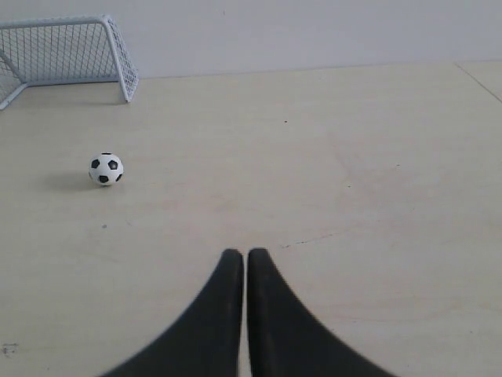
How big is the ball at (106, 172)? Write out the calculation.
Actual size ≈ 3.6 cm
Edge pixels: (106, 152), (106, 185)
Size in pixels = 185 - 152 = 33 px
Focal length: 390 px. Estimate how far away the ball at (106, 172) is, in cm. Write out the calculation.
Distance from the camera = focal length * actual size / size in pixels = 390 * 3.6 / 33 = 42.5 cm
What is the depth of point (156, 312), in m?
0.303
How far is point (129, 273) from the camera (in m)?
0.335
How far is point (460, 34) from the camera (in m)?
0.632
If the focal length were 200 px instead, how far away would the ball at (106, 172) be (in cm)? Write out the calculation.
Distance from the camera = focal length * actual size / size in pixels = 200 * 3.6 / 33 = 21.8 cm
